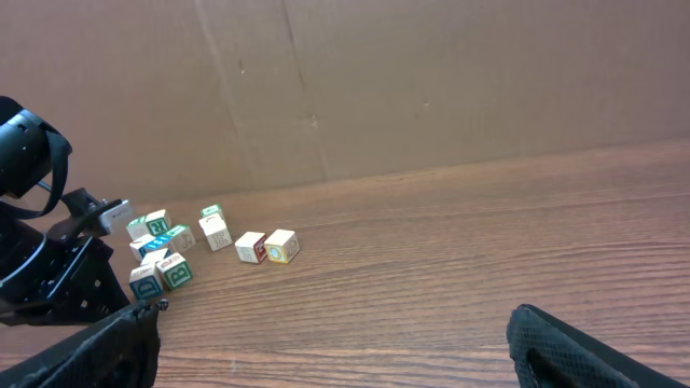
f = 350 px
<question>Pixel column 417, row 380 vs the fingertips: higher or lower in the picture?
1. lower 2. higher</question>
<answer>1.</answer>
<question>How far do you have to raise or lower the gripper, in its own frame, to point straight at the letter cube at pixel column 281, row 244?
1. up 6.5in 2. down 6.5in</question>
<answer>2.</answer>
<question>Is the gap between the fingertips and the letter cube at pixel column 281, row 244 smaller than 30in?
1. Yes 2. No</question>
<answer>1.</answer>
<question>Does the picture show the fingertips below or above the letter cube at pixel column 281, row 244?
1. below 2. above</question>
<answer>1.</answer>
